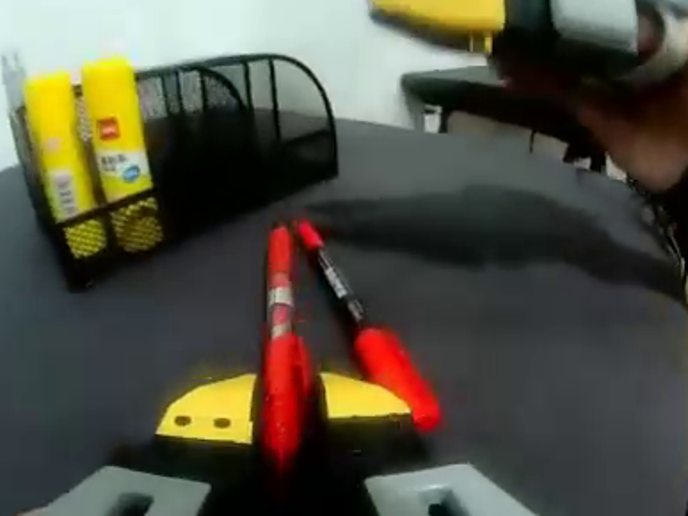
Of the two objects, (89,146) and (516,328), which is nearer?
(516,328)

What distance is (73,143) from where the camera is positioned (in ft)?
0.524

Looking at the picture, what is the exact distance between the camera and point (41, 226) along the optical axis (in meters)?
0.223

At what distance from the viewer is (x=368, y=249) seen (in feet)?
0.684

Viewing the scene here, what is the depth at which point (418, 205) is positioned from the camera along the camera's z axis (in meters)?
0.256

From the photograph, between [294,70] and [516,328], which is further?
[294,70]

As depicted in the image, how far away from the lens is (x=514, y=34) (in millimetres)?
103

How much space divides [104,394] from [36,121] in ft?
0.481

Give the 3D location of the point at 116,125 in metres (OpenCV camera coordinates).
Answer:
(-0.114, -0.066, 0.157)

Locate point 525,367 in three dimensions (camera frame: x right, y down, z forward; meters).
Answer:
(0.073, 0.045, 0.134)

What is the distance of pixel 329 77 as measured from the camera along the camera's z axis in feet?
2.569

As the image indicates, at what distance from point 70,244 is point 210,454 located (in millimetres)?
155

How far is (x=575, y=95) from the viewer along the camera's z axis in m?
0.143

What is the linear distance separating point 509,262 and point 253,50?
2.030 feet

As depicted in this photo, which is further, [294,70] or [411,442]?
[294,70]

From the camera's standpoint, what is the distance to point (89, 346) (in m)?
0.134

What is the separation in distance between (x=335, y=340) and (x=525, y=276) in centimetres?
10.7

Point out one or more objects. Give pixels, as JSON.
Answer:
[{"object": "black mesh holder", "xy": [233, 129]}]
